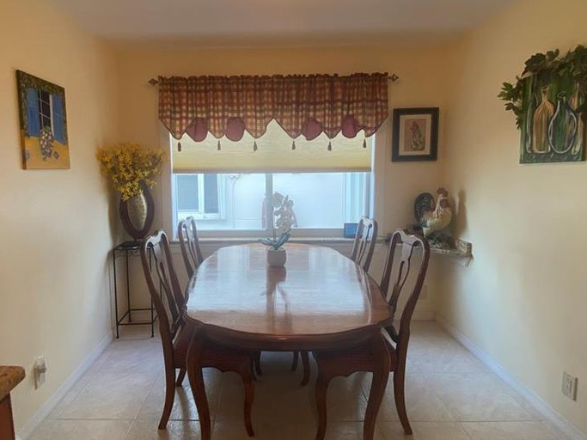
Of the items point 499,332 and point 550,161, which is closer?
point 550,161

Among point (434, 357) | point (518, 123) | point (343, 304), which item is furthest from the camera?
point (434, 357)

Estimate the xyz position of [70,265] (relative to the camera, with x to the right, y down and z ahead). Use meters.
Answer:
(-1.47, 0.29, 2.17)

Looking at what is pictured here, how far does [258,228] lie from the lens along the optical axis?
3431mm

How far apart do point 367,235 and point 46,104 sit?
2.29 metres

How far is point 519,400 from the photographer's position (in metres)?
2.35

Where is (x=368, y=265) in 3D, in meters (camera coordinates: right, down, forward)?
(0.51, 0.31, 2.56)

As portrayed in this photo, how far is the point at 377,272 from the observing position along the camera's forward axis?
3.39m

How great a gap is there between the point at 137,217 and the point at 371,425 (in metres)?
2.20

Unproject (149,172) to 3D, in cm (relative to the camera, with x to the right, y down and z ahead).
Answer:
(-122, -40, 280)

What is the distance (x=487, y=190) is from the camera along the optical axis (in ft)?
8.71

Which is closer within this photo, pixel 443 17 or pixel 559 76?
pixel 559 76

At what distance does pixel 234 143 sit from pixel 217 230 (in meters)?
0.86

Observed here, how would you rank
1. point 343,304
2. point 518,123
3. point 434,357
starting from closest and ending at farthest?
point 343,304 → point 518,123 → point 434,357

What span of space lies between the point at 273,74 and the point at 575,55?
2.00 meters

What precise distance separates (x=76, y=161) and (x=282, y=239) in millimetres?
1509

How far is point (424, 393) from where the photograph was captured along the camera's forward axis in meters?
2.36

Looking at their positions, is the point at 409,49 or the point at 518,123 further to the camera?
the point at 409,49

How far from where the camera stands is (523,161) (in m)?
2.25

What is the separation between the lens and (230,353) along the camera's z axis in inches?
68.4

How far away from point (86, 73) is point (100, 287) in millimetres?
1632

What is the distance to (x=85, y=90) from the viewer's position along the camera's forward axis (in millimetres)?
2357

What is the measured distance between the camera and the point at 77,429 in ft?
6.10
